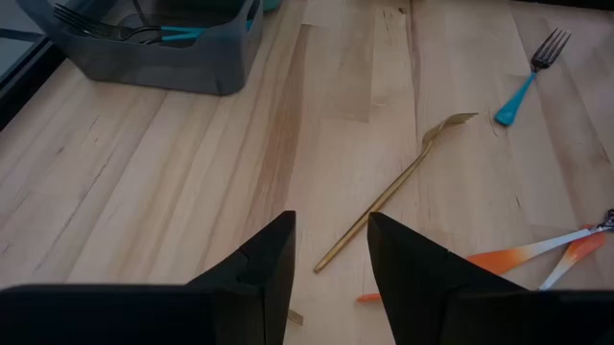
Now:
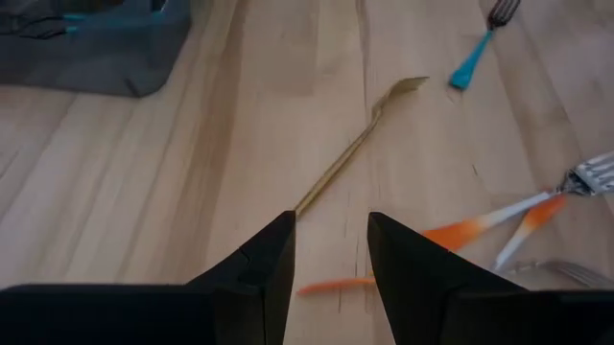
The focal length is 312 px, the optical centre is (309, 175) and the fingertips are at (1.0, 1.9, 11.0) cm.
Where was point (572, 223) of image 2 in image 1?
[611, 261]
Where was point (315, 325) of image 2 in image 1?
[373, 331]
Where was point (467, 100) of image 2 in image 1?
[511, 136]
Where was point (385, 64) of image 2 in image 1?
[435, 98]
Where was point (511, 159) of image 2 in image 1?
[553, 195]
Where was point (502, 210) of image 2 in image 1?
[543, 242]
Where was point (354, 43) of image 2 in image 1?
[406, 76]
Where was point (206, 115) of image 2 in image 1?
[274, 129]
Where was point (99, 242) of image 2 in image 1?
[179, 243]
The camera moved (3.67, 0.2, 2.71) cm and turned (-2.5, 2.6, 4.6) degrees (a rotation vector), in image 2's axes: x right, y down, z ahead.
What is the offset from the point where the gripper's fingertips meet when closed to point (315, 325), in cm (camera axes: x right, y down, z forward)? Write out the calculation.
In image 1: (373, 331)
Lens distortion: small
With the camera's turn undone = (373, 331) rotated by (2.5, -2.6, -4.6) degrees = (369, 308)
Parallax in x = 369 - 315 = 54 px
Pixels from centre = 369 - 309 = 60 px
Depth = (focal length * move right - pixels from centre * move ahead) / parallax = (312 * 3.67 - 60 * 2.71) / 54 = (1145.04 - 162.6) / 54 = 982.44 / 54 = 18.2 cm
Right of the camera = (x - centre x) * depth / focal length = (315 - 309) * 18.2 / 312 = 0.3 cm
Down from the camera = (y - centre y) * depth / focal length = (325 - 175) * 18.2 / 312 = 8.8 cm
Offset = (right, down, depth) - fingertips = (0.3, 8.8, 18.2) - (1.0, 1.9, 11.0) = (-0.7, 6.9, 7.2) cm
Between the fingers? no
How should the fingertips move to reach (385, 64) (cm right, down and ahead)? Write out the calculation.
In image 1: (435, 98)
Lens distortion: small
With the camera's turn undone = (435, 98) rotated by (2.5, -2.6, -4.6) degrees = (413, 76)
Parallax in x = 413 - 385 = 28 px
Pixels from centre = 413 - 309 = 104 px
Depth = (focal length * move right - pixels from centre * move ahead) / parallax = (312 * 3.67 - 104 * 2.71) / 28 = (1145.04 - 281.84) / 28 = 863.2 / 28 = 30.8 cm
Right of the camera = (x - centre x) * depth / focal length = (385 - 309) * 30.8 / 312 = 7.5 cm
Down from the camera = (y - centre y) * depth / focal length = (64 - 175) * 30.8 / 312 = -11.0 cm
Offset = (right, down, depth) - fingertips = (7.5, -11.0, 30.8) - (1.0, 1.9, 11.0) = (6.5, -12.9, 19.8) cm
Between the fingers? no
